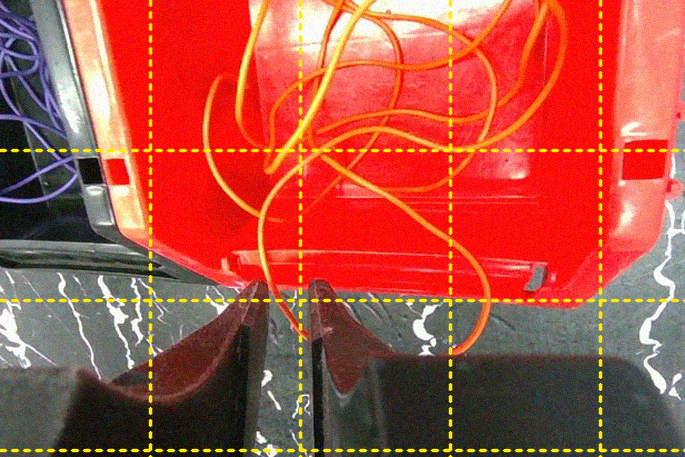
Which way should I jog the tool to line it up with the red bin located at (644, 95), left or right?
right
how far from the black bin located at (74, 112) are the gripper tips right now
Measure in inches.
3.0
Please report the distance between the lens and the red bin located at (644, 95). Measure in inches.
3.2
